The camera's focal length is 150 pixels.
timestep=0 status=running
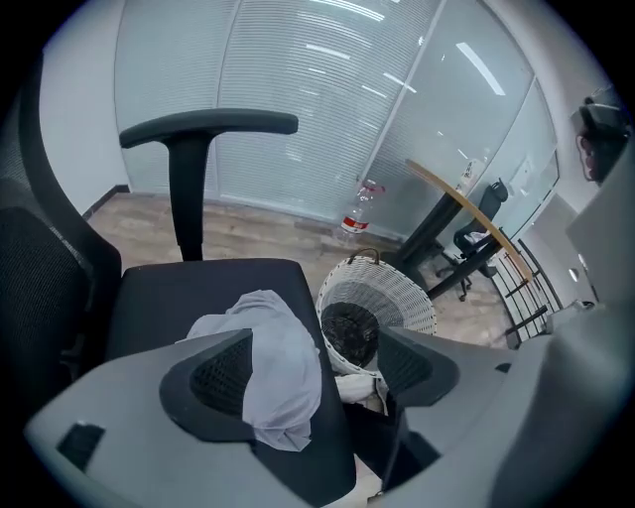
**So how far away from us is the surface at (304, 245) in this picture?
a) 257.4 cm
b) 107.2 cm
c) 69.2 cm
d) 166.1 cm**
b) 107.2 cm

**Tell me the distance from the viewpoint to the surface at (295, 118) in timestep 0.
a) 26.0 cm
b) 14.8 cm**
b) 14.8 cm

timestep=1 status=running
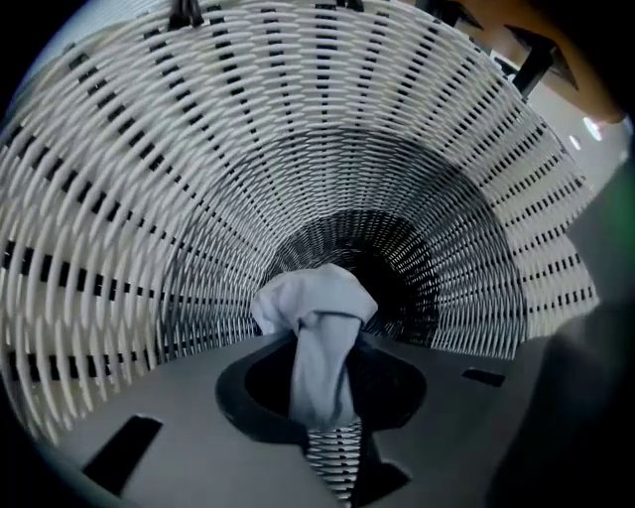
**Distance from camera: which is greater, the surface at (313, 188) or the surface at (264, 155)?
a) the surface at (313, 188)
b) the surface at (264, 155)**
a) the surface at (313, 188)

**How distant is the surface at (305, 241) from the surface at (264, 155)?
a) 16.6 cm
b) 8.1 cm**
a) 16.6 cm

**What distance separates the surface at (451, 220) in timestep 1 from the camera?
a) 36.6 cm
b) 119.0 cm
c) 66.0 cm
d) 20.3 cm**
d) 20.3 cm

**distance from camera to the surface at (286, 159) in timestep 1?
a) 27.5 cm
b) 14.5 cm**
b) 14.5 cm

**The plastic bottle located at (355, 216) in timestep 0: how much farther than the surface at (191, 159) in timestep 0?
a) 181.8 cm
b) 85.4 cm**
b) 85.4 cm

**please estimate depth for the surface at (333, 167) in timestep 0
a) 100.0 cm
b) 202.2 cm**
a) 100.0 cm

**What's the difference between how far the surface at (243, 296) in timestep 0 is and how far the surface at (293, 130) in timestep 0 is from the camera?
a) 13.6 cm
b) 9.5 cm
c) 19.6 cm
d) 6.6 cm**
b) 9.5 cm

